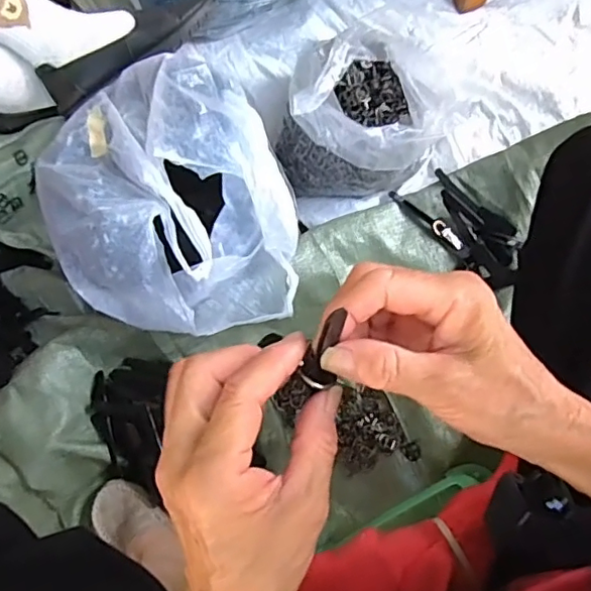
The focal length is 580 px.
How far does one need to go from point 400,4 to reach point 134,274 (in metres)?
0.529

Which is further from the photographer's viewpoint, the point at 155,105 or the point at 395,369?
the point at 155,105

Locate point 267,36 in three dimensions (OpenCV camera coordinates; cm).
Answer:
(-3.9, -36.2, 80.8)

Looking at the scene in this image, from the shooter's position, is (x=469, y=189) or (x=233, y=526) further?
(x=469, y=189)

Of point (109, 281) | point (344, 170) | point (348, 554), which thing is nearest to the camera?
point (348, 554)

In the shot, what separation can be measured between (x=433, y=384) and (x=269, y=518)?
8.5 cm

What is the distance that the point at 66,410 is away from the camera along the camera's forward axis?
25.75 inches

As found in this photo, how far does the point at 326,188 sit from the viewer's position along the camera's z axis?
728 millimetres

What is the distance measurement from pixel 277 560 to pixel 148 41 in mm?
671

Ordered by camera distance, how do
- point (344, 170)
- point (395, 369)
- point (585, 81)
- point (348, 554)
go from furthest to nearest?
point (585, 81), point (344, 170), point (348, 554), point (395, 369)

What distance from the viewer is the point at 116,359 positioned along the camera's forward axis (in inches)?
27.02

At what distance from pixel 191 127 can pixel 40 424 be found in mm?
360

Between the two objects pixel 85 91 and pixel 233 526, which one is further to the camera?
pixel 85 91

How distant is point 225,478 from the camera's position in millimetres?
218

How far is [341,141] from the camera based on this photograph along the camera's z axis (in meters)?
0.635

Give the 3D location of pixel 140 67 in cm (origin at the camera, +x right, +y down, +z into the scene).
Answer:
(-18.0, -26.6, 67.2)

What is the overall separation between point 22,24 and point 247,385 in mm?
646

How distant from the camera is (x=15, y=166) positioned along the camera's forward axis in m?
0.785

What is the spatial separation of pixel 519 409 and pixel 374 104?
0.553 meters

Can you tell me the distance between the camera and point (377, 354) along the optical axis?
242 mm

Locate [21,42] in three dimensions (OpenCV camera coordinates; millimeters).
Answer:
(-325, -300, 686)

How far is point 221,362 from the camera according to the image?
245 millimetres

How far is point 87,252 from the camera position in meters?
0.618
